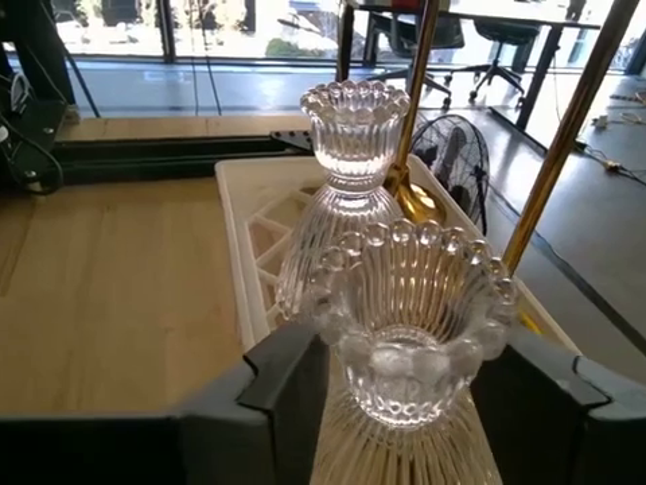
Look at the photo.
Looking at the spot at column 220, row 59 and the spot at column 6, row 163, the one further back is the spot at column 220, row 59.
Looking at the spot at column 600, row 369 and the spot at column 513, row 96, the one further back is the spot at column 513, row 96.
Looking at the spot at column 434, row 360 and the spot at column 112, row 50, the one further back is the spot at column 112, row 50.
